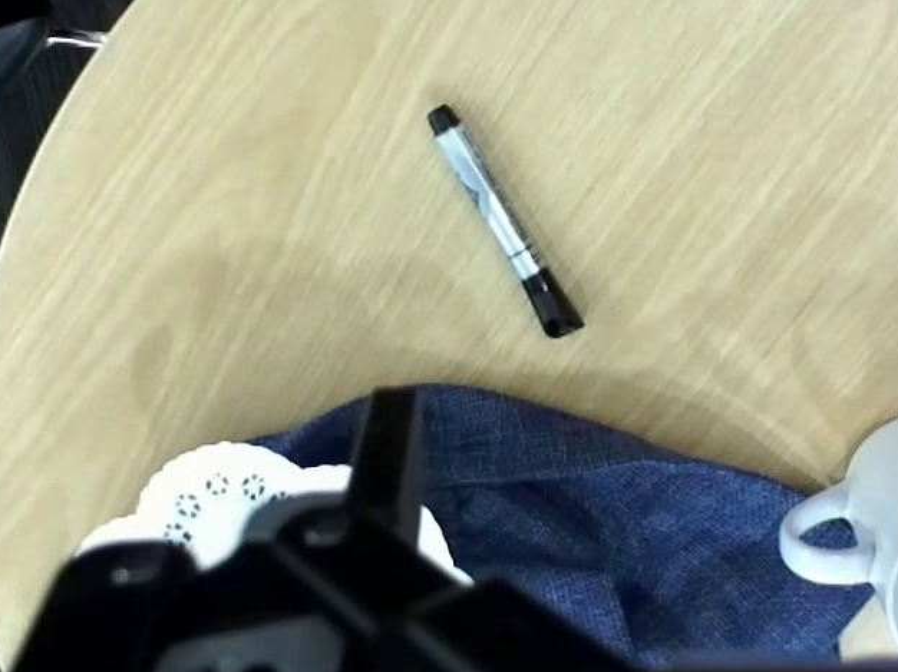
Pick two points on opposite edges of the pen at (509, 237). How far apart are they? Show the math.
Physical span: about 13.4 cm
Edge pixels: (433, 112), (568, 333)
Span in pixels = sqrt((568 - 433)^2 + (333 - 112)^2) = 259 px
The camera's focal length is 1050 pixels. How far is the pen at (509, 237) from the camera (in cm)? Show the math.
Distance = focal length * physical span / span in pixels = 1050 * 13.4 / 259 = 54.3 cm
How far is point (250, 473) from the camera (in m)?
0.512
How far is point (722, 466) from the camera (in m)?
0.547
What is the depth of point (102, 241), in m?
0.578
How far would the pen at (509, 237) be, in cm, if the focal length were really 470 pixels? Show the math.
Distance = focal length * physical span / span in pixels = 470 * 13.4 / 259 = 24.3 cm
